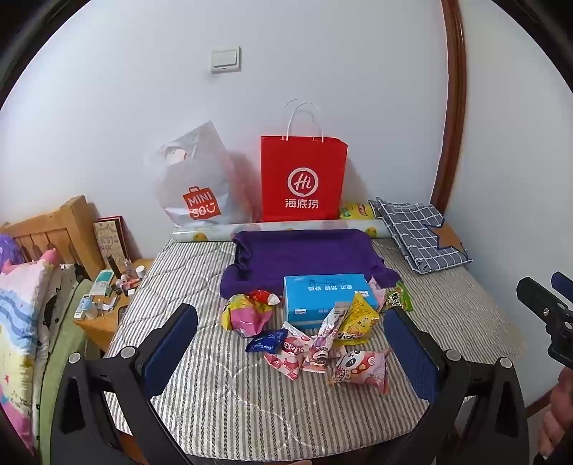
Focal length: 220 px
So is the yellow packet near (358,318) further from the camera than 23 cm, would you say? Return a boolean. true
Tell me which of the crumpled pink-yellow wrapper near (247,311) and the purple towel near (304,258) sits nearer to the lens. The closer one is the crumpled pink-yellow wrapper.
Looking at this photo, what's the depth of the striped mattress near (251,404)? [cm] The striped mattress near (251,404) sits about 24.2 cm away.
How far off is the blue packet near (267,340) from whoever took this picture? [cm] 30.6 cm, roughly.
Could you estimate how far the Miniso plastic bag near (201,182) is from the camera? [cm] Roughly 51.8 cm.
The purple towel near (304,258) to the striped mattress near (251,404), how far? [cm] About 36.6 cm.
